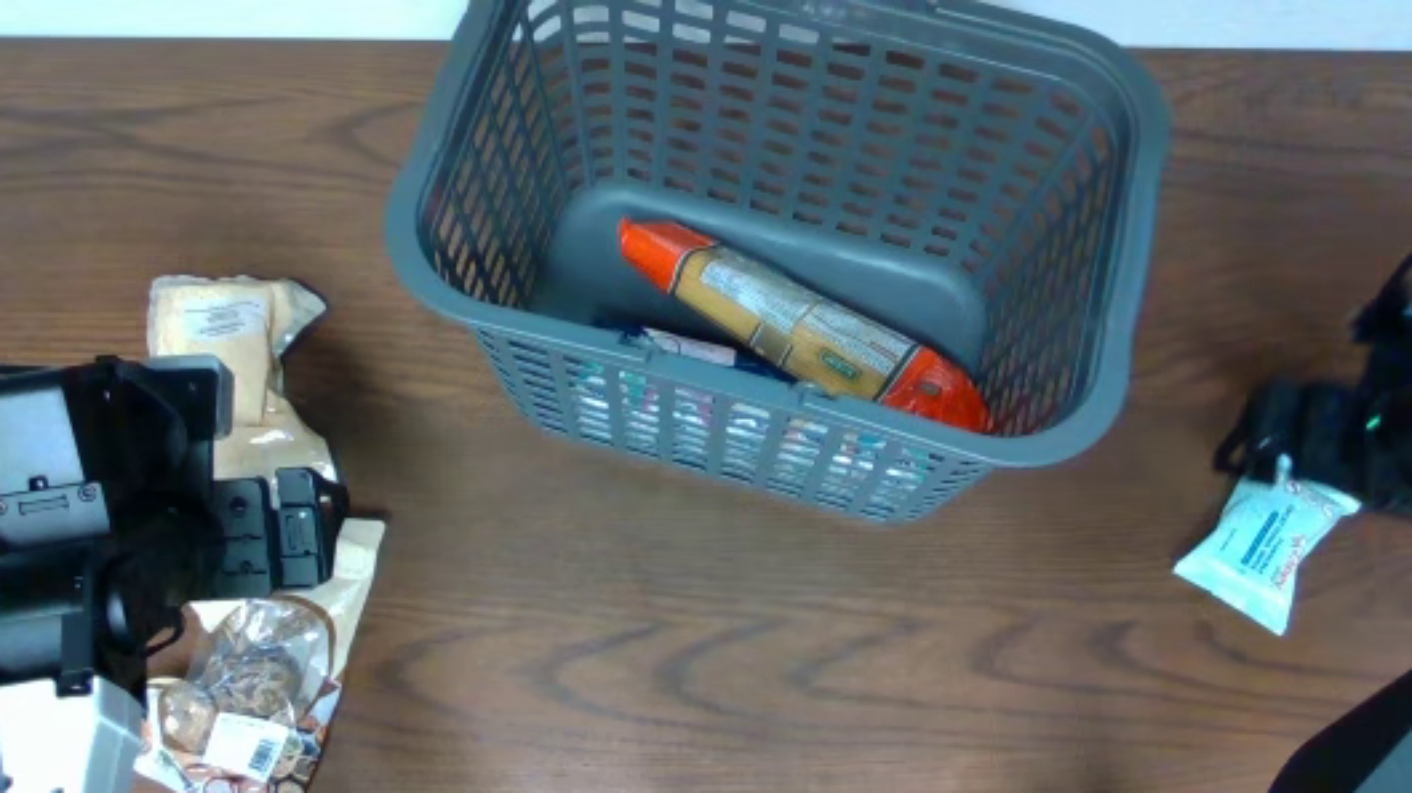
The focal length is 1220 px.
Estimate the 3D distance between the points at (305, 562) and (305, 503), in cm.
3.2
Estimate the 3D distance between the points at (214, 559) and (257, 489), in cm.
4.2
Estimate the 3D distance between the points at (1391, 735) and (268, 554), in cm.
51.5
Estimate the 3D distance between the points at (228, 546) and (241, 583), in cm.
2.1
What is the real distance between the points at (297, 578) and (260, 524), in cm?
4.1
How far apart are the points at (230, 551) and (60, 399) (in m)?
0.15
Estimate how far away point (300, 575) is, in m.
0.67
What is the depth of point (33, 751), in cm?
44.1
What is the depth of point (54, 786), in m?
0.44
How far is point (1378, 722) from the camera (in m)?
0.46
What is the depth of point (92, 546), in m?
0.48
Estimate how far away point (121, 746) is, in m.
0.47
